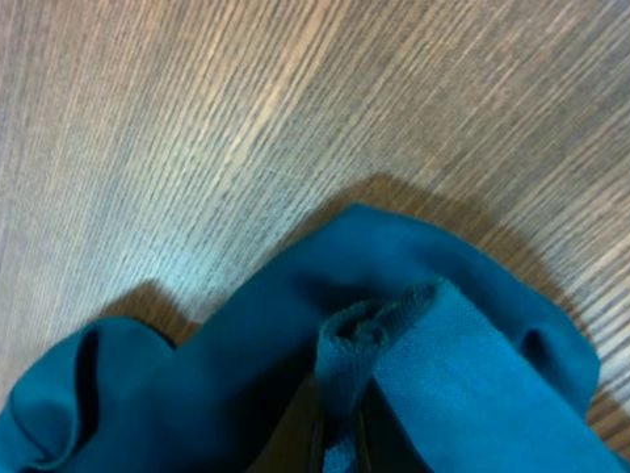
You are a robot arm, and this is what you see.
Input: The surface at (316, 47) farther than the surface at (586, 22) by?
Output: 29 millimetres
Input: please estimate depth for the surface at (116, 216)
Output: 204 millimetres
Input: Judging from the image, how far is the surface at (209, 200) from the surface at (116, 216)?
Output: 52 millimetres
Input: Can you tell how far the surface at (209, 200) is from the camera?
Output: 184 millimetres
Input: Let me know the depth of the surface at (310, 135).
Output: 158 millimetres
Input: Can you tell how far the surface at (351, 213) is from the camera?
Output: 158 millimetres
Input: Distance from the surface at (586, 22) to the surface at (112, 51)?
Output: 169 millimetres
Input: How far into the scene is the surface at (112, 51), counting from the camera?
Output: 174 millimetres
